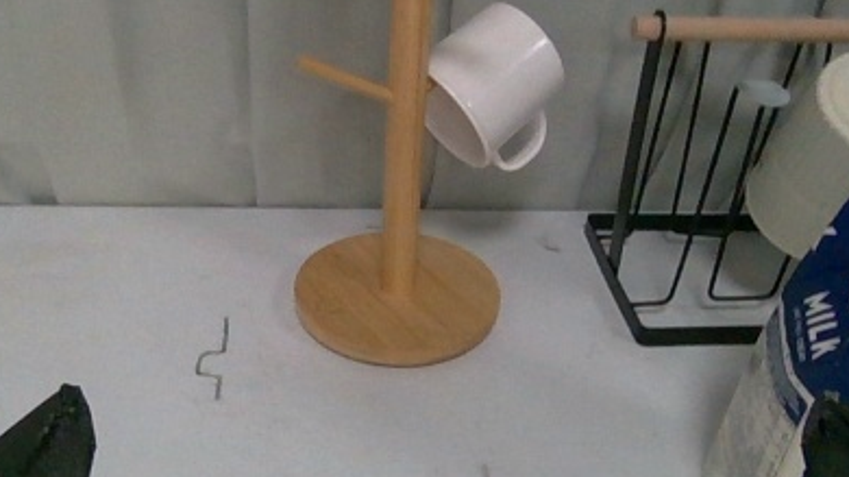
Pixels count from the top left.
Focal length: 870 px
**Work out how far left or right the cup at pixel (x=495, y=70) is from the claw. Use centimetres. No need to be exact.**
Something like 7 cm to the right.

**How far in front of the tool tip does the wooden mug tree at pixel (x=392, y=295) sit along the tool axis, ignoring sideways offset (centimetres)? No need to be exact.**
It's 36 cm.

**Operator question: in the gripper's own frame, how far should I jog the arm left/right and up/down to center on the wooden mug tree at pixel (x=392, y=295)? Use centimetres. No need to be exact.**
Move 2 cm to the right and 24 cm down.

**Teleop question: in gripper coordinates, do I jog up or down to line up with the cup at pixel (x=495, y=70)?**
In the tool frame, the vertical direction toward the cup at pixel (x=495, y=70) is down.

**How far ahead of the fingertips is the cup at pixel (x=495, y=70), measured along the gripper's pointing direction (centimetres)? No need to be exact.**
37 cm ahead.

